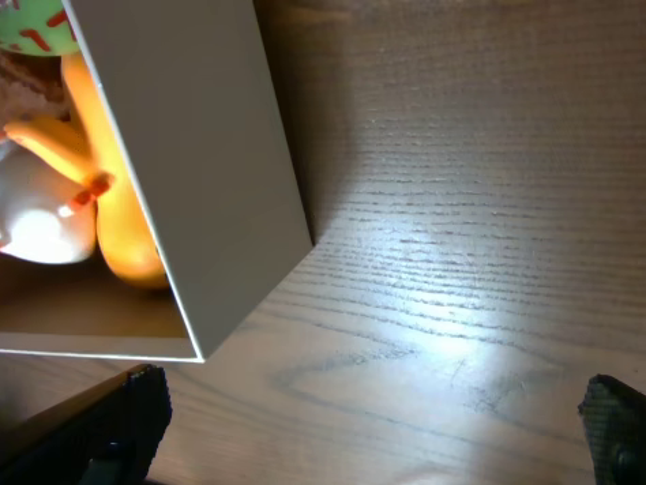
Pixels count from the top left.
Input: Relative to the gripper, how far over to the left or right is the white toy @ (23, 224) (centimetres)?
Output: Left: 15 centimetres.
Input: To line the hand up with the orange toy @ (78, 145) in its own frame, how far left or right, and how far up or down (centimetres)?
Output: Left: 13 centimetres, up: 3 centimetres.
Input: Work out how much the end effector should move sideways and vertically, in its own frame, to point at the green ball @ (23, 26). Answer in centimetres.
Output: Left: 11 centimetres, up: 8 centimetres.
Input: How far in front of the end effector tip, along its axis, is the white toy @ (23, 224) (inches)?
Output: 4 inches.
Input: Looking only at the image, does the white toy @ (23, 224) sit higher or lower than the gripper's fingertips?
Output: Higher.
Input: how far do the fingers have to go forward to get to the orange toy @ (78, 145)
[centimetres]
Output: 12 centimetres.
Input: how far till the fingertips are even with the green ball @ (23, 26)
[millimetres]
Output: 87 millimetres.
